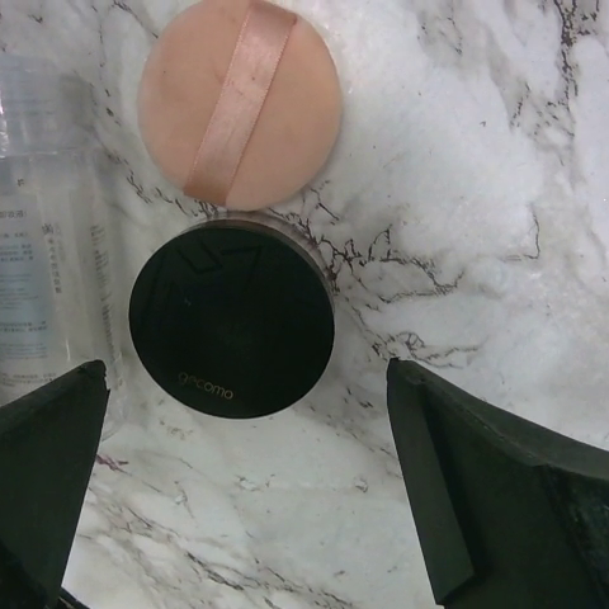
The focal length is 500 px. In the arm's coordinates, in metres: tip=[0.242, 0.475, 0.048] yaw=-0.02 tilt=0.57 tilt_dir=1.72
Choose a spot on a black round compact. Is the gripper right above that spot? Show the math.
Black round compact: pixel (231, 311)
Spot straight below the gripper: (249, 370)
Offset right in the image ~ -0.004 m
Offset up in the image ~ 0.019 m
Image right, in the arm's axes = (cos(yaw), sin(yaw)) = (cos(-0.02), sin(-0.02)) = (1.000, -0.020)
Image up, in the arm's axes = (-sin(yaw), cos(yaw)) = (0.020, 1.000)
Move = offset right * image right + offset up * image up = -0.004 * (1.000, -0.020) + 0.019 * (0.020, 1.000) = (-0.004, 0.019) m
New position = tip + move = (0.242, 0.475) + (-0.004, 0.019) = (0.238, 0.494) m
Length of the move = sqrt((-0.004)**2 + 0.019**2) = 0.019 m
Lined up (within 0.02 m)? 0.019 < 0.02, so yes
